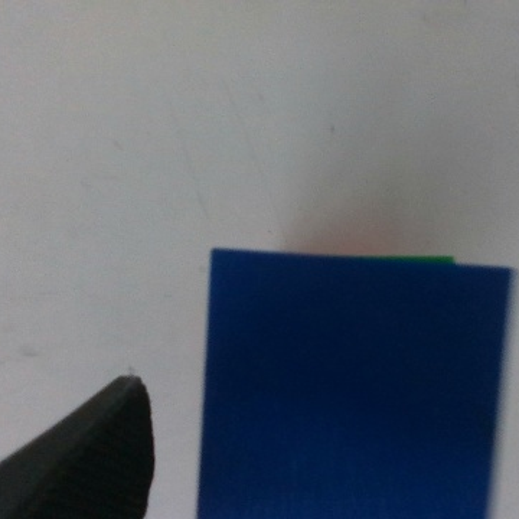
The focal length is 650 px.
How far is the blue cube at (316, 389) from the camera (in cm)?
16.1
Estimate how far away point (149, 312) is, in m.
0.267
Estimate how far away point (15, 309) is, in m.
0.266
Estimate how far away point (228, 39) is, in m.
0.267
